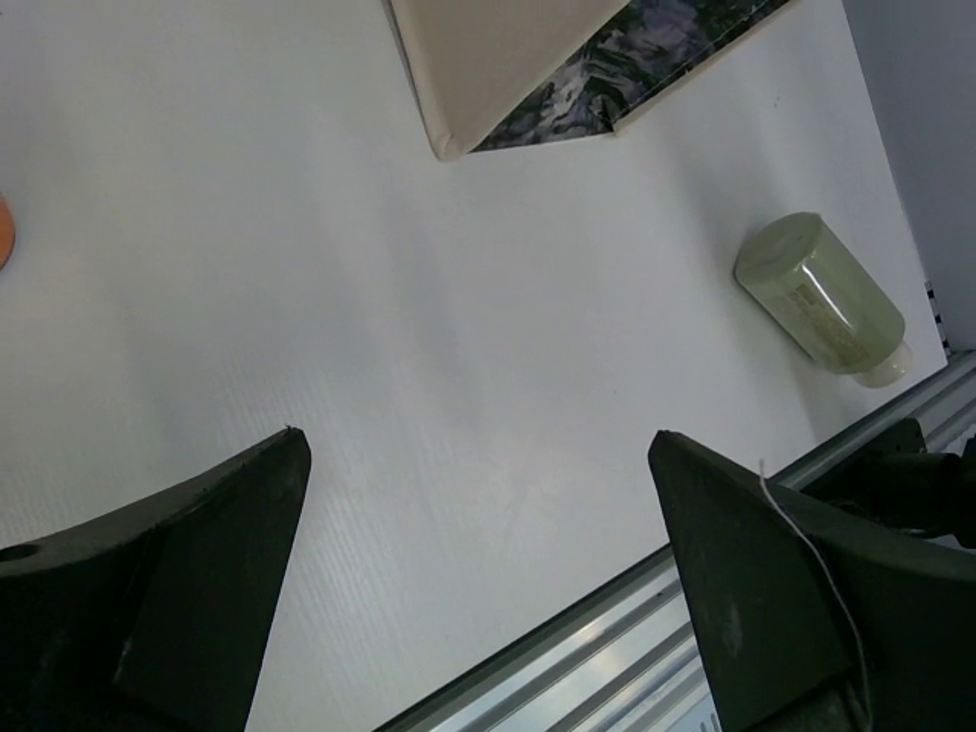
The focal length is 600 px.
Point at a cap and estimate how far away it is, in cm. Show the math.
Pixel: (895, 365)
Edges: (865, 385), (911, 353)
Size in pixels = sqrt((911 - 865)^2 + (385 - 353)^2) = 56 px
Actual size: about 4.2 cm
Distance = focal length * actual size / size in pixels = 600 * 4.2 / 56 = 45.0 cm
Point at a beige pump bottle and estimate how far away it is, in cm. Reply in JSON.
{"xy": [795, 266], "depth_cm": 41.3}
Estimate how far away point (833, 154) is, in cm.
56.3
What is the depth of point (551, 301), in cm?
37.0
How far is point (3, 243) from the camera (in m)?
0.23
